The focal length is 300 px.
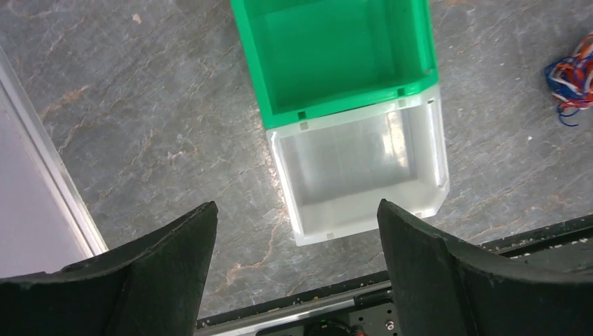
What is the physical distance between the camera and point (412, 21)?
28.2 cm

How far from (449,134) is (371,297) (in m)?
0.238

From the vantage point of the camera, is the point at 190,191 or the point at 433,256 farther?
the point at 190,191

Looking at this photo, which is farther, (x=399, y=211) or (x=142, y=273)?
(x=399, y=211)

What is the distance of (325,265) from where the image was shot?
398mm

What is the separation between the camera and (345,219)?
1.015 feet

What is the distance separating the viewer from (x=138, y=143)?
1.149 ft

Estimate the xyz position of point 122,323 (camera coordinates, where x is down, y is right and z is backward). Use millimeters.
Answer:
(36, -41, -69)

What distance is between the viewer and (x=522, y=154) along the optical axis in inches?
14.32

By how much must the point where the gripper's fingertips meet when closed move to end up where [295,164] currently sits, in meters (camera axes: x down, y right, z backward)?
(-0.024, -0.005, -0.207)

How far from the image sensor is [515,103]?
0.347 meters

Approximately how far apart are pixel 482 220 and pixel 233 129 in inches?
13.10

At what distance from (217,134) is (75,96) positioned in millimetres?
162

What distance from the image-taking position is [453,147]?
359 mm

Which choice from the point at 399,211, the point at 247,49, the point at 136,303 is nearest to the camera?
the point at 136,303

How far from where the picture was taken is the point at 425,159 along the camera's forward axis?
0.333 m

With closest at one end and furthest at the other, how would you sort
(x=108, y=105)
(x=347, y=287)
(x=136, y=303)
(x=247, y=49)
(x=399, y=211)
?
1. (x=136, y=303)
2. (x=399, y=211)
3. (x=247, y=49)
4. (x=108, y=105)
5. (x=347, y=287)

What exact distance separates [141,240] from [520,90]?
0.408m

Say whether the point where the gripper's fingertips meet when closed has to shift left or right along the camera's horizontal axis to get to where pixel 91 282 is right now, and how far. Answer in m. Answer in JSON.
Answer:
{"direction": "left", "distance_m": 0.039}

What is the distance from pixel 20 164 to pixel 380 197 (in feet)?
1.408

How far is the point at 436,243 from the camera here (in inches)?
3.56

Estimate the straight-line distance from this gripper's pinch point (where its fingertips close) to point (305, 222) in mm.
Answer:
169

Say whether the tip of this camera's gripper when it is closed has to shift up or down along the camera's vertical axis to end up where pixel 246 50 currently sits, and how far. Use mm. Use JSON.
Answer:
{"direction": "up", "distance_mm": 119}

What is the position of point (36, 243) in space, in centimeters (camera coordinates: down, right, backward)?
(9.5, -33.3, -37.5)

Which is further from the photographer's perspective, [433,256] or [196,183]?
[196,183]

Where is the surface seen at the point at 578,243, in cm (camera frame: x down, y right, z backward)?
(10.0, 36.9, -39.6)

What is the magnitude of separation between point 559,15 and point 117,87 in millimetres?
490
